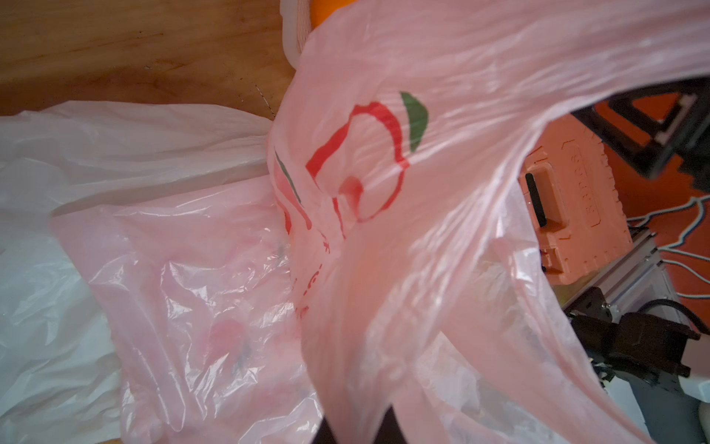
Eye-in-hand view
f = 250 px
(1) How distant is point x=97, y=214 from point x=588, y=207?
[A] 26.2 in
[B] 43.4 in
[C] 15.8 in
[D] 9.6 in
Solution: [A] 26.2 in
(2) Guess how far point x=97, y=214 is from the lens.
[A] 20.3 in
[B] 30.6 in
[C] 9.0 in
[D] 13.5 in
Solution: [C] 9.0 in
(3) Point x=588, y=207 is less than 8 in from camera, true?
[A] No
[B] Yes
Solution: [A] No
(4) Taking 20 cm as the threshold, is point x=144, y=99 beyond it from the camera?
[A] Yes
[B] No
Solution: [A] Yes
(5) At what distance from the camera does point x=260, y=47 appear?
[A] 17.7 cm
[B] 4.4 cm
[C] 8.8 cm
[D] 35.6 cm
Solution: [D] 35.6 cm
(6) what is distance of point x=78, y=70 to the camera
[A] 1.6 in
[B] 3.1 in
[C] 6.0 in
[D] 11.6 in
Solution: [D] 11.6 in
